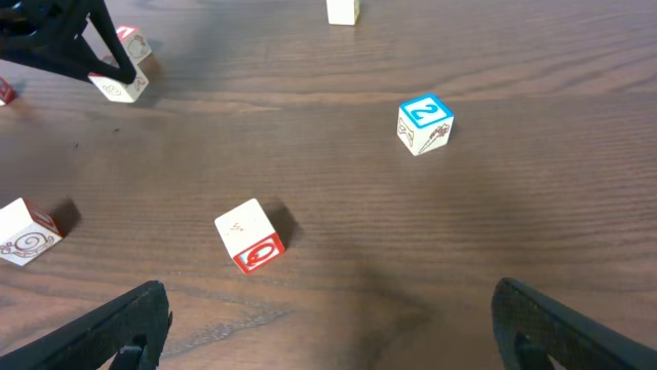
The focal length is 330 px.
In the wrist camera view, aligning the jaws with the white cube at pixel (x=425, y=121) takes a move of 2.8 inches to the right and 0.5 inches up.
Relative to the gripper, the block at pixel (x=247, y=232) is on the left.
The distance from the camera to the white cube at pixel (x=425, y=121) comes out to 9.3 inches.
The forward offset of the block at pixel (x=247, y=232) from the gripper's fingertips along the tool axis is 4.0 inches.
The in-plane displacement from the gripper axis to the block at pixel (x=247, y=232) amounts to 1.9 inches to the left and 1.6 inches down.
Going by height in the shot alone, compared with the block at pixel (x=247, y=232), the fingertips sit lower.
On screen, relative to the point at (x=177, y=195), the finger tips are lower.
